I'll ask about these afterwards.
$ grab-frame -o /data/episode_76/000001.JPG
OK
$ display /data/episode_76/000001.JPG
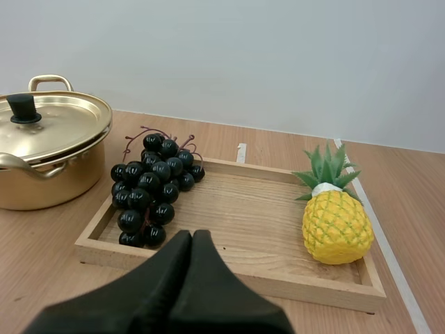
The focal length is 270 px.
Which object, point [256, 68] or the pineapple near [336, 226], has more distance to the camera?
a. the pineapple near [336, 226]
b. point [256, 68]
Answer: b
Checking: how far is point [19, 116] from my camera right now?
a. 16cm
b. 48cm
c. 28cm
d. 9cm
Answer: c
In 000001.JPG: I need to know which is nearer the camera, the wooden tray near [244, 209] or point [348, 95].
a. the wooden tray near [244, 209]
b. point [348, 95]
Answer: a
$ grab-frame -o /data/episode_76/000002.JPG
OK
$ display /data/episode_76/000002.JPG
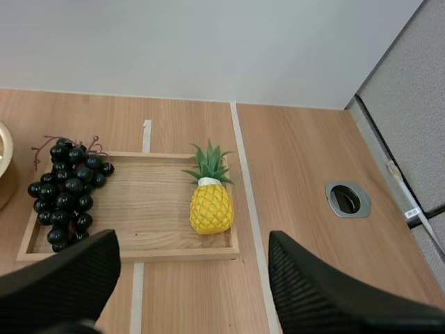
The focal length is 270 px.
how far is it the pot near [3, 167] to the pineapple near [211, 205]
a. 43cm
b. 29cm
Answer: b
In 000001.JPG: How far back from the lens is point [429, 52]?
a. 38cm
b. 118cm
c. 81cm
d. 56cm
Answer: a
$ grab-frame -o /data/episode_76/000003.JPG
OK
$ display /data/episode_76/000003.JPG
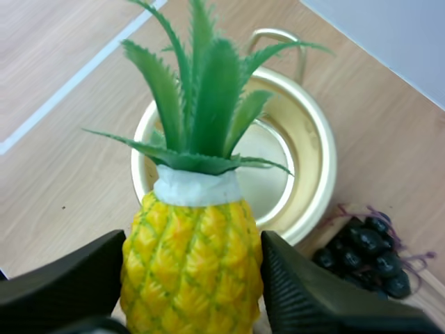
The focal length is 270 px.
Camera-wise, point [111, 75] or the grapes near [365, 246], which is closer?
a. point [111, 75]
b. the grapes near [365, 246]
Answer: b
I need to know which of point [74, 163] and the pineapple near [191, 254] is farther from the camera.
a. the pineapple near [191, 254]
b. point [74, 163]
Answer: b
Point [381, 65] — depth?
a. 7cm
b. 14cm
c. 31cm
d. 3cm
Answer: c
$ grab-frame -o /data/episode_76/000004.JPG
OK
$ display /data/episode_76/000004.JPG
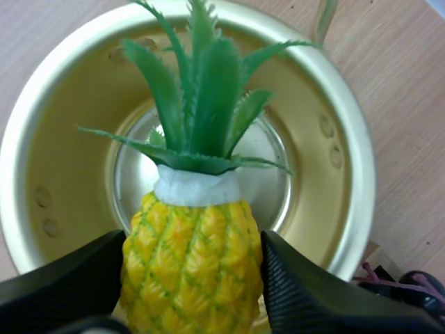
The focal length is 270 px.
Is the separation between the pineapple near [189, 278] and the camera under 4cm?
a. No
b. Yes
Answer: a
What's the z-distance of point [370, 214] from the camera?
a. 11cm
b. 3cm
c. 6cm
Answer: a
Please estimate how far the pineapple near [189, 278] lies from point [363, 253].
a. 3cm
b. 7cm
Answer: b
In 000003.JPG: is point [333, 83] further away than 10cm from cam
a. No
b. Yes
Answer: b
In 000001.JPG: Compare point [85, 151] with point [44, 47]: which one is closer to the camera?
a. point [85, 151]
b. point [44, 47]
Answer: a
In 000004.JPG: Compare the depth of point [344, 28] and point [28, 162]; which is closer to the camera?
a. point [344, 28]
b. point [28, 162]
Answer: b
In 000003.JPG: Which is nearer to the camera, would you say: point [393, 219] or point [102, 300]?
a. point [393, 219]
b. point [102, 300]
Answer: b
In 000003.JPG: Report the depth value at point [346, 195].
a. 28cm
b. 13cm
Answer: a
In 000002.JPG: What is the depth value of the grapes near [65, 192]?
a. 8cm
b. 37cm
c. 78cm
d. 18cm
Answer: b
